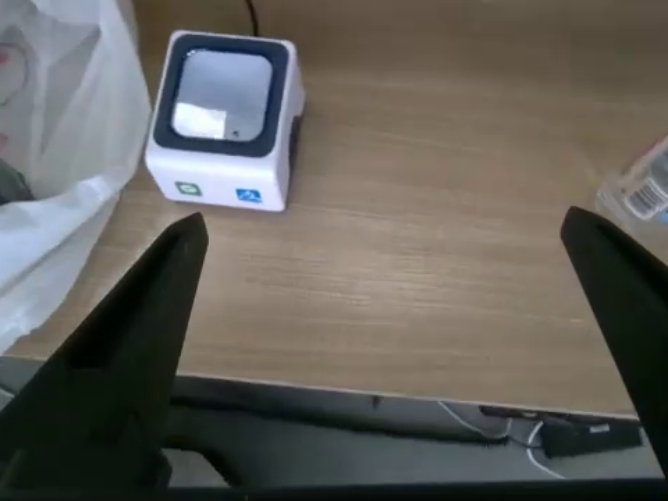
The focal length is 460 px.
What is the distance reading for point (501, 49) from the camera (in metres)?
0.413

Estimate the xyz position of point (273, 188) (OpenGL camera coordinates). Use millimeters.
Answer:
(-42, 44, -325)

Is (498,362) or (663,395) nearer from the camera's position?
(663,395)

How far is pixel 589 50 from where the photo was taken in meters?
0.413

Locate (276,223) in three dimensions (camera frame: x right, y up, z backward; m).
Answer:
(-0.044, 0.022, -0.358)

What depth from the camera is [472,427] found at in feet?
3.222

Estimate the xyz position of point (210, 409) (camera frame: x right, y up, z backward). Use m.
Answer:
(-0.264, -0.344, -0.994)

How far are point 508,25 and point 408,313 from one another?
0.294 metres

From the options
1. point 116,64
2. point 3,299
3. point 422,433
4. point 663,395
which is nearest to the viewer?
point 663,395

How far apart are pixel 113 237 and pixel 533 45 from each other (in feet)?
1.323

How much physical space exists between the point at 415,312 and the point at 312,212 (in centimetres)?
11.1

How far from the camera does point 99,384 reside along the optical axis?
0.240 ft

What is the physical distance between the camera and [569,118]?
38.9cm

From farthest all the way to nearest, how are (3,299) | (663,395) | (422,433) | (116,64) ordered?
(422,433), (116,64), (3,299), (663,395)

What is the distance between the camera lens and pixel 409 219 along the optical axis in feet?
1.180

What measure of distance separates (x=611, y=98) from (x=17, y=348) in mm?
519

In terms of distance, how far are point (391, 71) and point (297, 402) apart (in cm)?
78.1

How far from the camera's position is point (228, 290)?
342mm

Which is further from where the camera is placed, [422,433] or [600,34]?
[422,433]

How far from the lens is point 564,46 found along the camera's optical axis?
0.415 metres

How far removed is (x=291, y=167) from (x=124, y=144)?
0.409 ft

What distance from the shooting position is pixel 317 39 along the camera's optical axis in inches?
16.41
